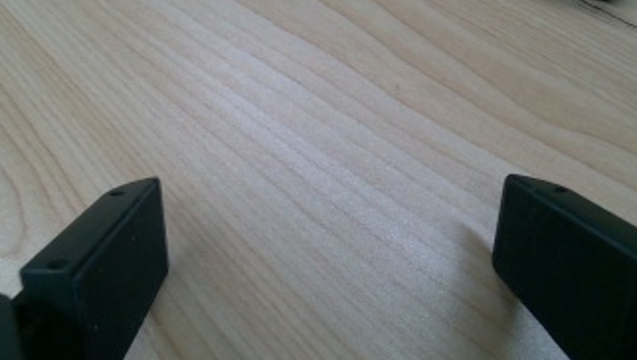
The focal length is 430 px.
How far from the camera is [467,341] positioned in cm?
9.8

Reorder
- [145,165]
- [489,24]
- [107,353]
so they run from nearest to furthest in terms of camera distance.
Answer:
[107,353] → [145,165] → [489,24]

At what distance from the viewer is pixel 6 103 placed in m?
0.120

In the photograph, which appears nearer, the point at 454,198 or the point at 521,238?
the point at 521,238

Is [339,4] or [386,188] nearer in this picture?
[386,188]

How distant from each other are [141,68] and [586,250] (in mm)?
121

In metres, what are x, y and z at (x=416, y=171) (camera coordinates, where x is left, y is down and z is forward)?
(-0.026, -0.002, 0.117)

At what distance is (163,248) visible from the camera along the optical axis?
3.35 inches

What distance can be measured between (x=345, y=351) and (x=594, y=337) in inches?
1.86

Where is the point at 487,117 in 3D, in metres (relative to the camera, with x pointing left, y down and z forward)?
(-0.048, -0.018, 0.126)

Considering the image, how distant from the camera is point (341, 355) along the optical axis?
9.4 cm

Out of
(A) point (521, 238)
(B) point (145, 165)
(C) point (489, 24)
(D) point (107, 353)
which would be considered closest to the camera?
(D) point (107, 353)

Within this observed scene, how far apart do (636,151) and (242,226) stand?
4.33 inches

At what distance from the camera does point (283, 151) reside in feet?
0.385

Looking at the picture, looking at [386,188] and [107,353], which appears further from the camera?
[386,188]

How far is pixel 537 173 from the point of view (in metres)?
0.119

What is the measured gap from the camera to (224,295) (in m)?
0.099

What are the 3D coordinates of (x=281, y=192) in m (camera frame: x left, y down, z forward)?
(0.010, 0.003, 0.112)

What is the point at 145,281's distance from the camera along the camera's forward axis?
75mm

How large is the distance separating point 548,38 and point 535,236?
0.297 ft

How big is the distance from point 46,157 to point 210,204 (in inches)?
1.90

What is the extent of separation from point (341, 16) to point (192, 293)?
3.90 inches

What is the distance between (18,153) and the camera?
112mm
